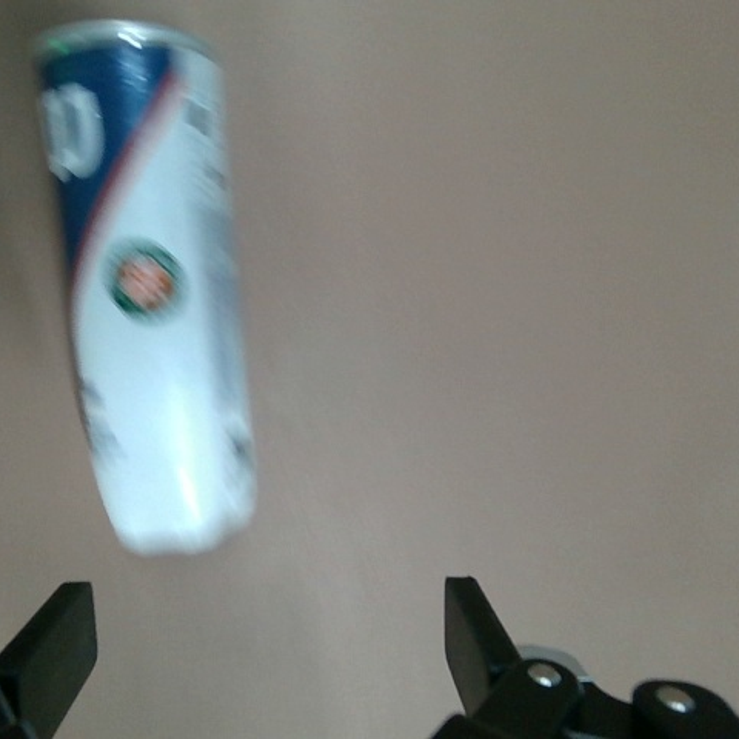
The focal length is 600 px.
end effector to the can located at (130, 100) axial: 86 millimeters
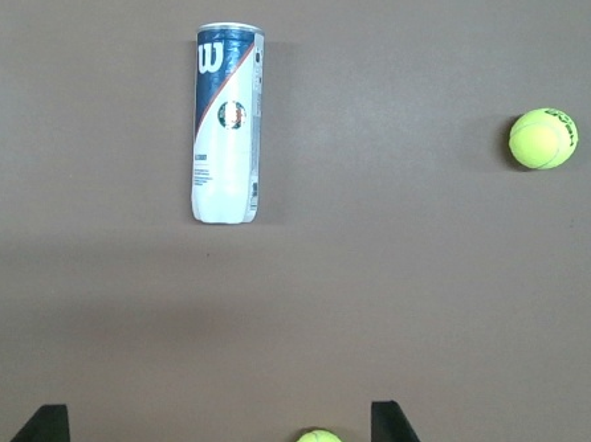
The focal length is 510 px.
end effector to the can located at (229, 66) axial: 390 millimeters
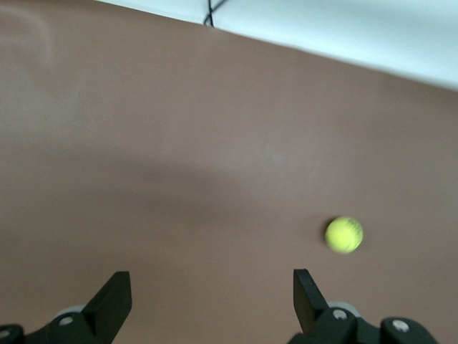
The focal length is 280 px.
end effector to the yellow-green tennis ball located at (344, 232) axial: 363 millimeters
